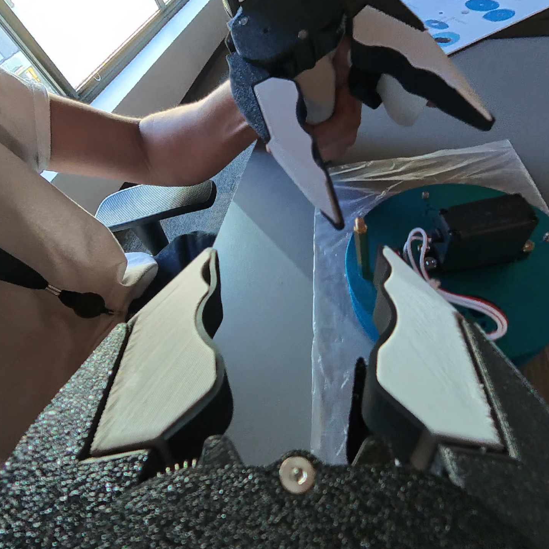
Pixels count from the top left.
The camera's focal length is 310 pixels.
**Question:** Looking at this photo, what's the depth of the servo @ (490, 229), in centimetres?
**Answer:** Maybe 13.6cm.

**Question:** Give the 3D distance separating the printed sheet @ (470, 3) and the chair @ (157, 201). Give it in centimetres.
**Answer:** About 55.9cm.

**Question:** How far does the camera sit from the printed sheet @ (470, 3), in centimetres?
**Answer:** 40.9cm from the camera.

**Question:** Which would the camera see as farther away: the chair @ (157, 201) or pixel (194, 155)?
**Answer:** That's the chair @ (157, 201).

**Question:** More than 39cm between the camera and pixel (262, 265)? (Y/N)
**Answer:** N

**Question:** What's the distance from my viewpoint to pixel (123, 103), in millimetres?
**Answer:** Depth: 1777mm.

